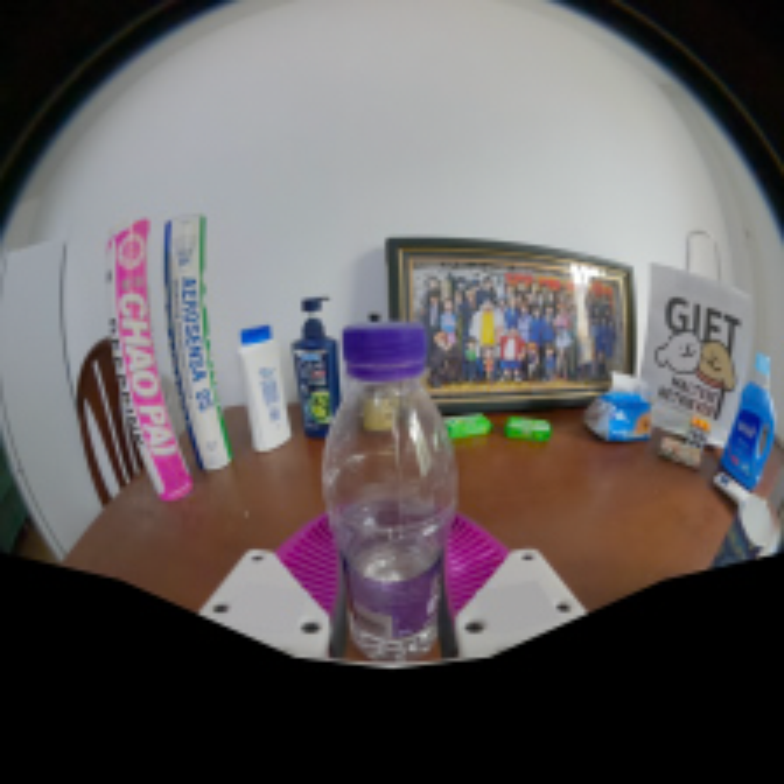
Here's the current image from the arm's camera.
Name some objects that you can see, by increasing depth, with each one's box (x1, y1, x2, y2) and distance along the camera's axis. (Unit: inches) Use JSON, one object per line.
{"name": "white bottle", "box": [238, 326, 290, 452], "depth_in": 17.0}
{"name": "blue tissue pack", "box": [584, 392, 651, 441], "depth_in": 17.4}
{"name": "blue bottle", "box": [290, 298, 340, 438], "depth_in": 18.6}
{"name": "green packet", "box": [504, 416, 553, 441], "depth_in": 19.3}
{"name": "green packet", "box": [444, 413, 494, 441], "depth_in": 20.3}
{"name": "framed group photo", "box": [385, 238, 637, 413], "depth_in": 22.5}

